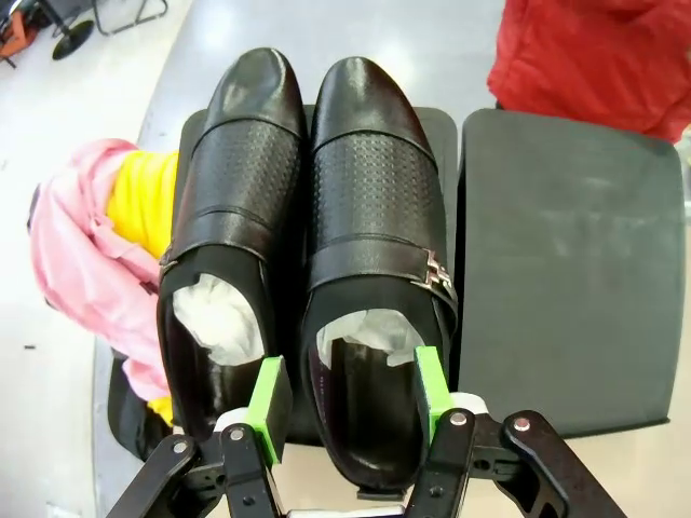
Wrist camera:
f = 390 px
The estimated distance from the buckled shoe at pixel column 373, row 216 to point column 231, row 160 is 9 cm.
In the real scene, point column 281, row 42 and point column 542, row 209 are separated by 174 cm, point to point.
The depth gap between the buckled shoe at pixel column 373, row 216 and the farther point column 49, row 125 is 148 cm.
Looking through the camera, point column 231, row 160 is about 22 cm away.
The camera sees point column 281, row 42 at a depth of 162 cm.
